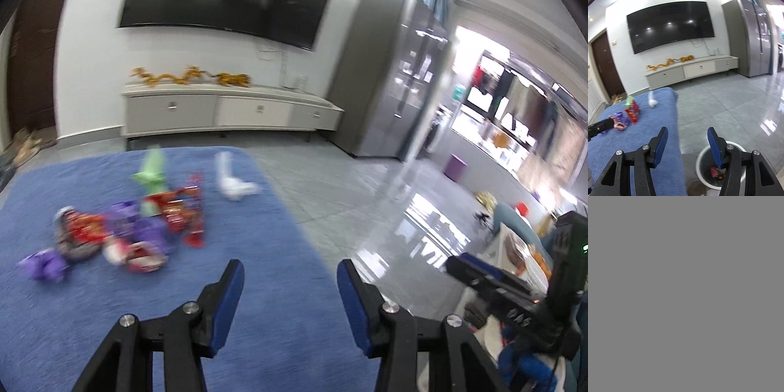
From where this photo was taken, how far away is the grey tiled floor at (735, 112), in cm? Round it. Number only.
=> 91
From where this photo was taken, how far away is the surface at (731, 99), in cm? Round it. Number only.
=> 110
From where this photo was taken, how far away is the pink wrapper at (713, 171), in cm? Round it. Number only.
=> 40
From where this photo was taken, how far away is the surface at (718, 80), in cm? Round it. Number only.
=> 165
